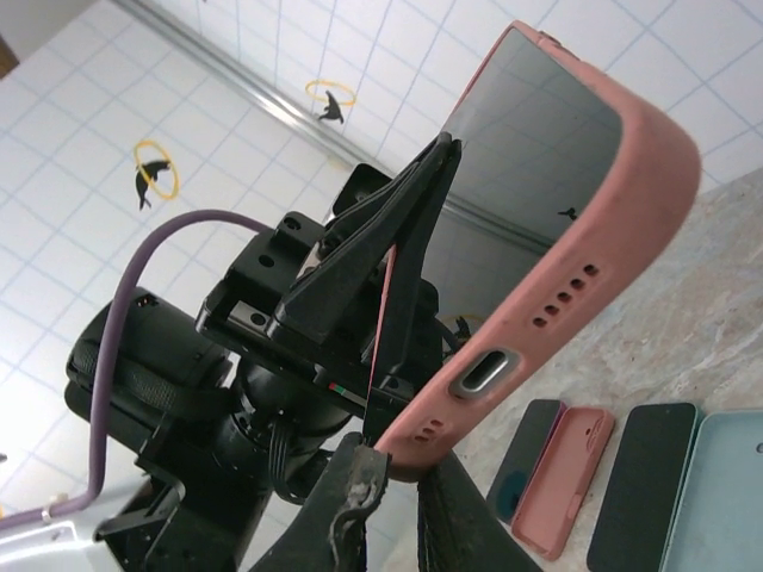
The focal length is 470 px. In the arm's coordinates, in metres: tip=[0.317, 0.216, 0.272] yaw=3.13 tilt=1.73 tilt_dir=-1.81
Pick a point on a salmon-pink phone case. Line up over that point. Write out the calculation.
Salmon-pink phone case: at (550, 505)
Spot straight below the gripper: below the image
Error right in the image ≈ -0.109 m
Error up in the image ≈ 0.322 m
Image right, in the arm's axes = (cos(yaw), sin(yaw)) = (cos(3.13), sin(3.13)) = (-1.000, 0.012)
Image up, in the arm's axes = (-sin(yaw), cos(yaw)) = (-0.012, -1.000)
Move = error right × image right + error up × image up = -0.109 × (-1.000, 0.012) + 0.322 × (-0.012, -1.000) = (0.105, -0.323) m
Target = tip + move = (0.317, 0.216) + (0.105, -0.323) = (0.422, -0.107) m
Length of the move = √(0.105² + (-0.323)²) = 0.340 m
Lined up to begin with (within 0.02 m)? 0.340 ≥ 0.02, so no
